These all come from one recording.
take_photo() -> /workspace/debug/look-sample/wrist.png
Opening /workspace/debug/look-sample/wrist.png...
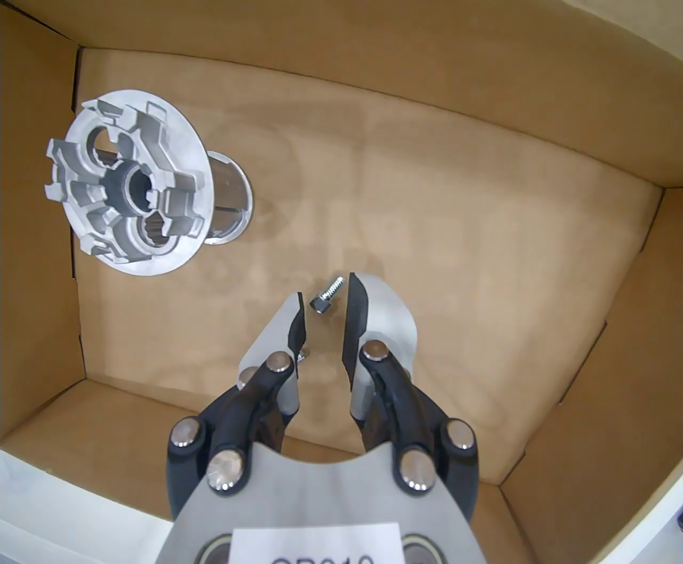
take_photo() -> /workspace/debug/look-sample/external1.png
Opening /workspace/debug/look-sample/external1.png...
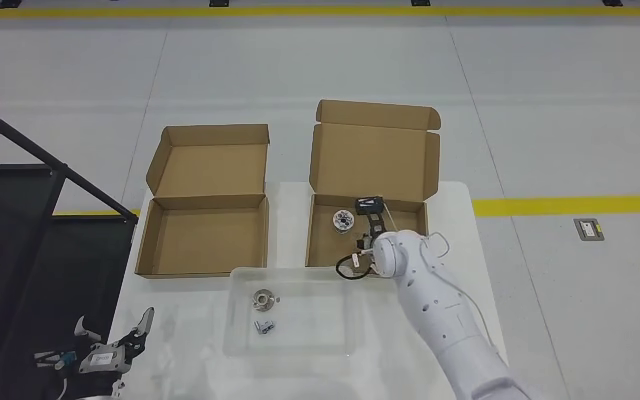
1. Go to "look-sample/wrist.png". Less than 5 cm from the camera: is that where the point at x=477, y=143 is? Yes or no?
No
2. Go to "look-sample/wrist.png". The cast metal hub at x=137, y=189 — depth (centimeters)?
Around 8.3 cm
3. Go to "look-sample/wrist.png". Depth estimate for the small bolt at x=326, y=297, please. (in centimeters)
Around 13.7 cm
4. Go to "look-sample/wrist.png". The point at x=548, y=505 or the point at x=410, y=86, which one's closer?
The point at x=410, y=86
